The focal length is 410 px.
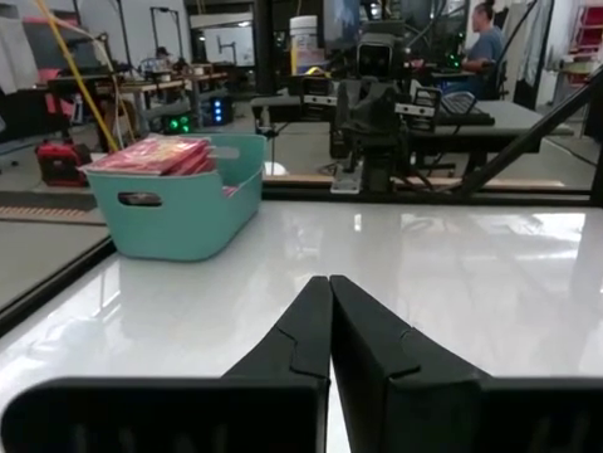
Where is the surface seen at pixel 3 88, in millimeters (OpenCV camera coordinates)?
(-3013, -1389, 4006)

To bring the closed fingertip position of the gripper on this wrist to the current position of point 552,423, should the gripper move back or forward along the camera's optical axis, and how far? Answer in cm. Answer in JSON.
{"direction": "back", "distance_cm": 7.4}

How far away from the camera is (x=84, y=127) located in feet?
14.360

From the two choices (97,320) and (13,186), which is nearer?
(97,320)

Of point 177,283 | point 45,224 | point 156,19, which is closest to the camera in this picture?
point 177,283

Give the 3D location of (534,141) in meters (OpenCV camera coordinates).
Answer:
(0.364, -0.133, 0.643)

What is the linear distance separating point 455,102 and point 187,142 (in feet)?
2.427

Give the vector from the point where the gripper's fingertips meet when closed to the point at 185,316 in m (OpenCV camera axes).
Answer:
(-0.129, 0.074, 0.311)

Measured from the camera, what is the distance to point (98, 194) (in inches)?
19.67

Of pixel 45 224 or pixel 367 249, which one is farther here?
pixel 45 224

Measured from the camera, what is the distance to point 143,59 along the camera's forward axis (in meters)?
4.356

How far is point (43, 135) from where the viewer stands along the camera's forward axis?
4336 mm

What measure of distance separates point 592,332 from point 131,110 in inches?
176.78

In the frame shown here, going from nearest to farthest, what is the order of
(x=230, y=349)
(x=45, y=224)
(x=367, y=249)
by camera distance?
(x=230, y=349) < (x=367, y=249) < (x=45, y=224)

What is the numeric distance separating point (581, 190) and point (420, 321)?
49.0 centimetres

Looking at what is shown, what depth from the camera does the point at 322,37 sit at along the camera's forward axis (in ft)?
3.609

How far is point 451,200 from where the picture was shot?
694 millimetres

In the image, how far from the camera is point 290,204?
72.3 cm

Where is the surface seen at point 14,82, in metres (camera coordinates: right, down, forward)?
(-2.939, -1.472, 4.065)

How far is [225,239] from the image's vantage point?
0.549m

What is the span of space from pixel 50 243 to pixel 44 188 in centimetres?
149.8

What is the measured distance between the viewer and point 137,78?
4.151m

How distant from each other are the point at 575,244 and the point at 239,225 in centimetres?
45.9

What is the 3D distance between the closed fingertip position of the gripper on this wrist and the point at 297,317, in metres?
0.031

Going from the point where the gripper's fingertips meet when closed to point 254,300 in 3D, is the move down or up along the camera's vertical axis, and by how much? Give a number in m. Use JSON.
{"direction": "down", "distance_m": 0.060}

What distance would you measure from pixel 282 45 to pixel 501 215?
78.2 cm

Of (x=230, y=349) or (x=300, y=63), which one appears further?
(x=300, y=63)
